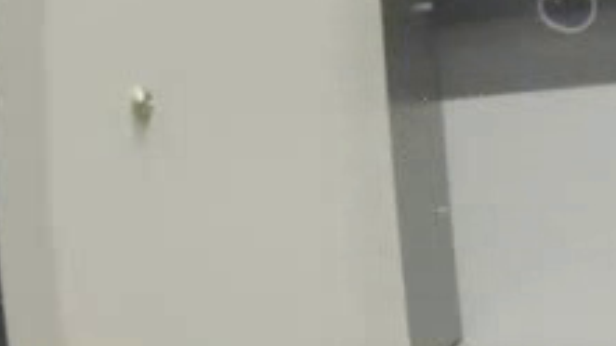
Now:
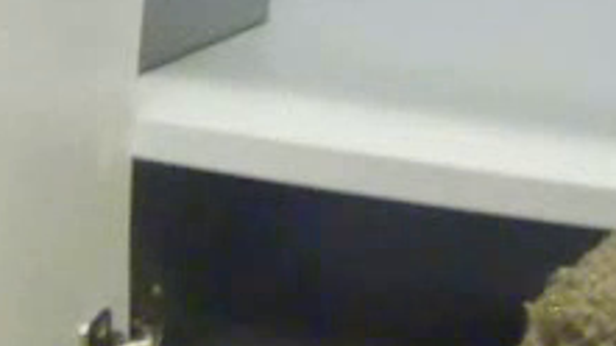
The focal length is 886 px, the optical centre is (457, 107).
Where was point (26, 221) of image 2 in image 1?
out of view
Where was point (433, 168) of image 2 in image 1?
out of view
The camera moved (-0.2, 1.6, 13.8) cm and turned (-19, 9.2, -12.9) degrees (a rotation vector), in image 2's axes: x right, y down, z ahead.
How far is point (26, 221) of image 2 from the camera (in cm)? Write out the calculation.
In image 1: out of view, so can't triangulate
Depth by eye ≈ 21.1 cm
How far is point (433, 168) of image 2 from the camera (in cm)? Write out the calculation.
In image 1: out of view, so can't triangulate
Depth by eye ≈ 28.6 cm
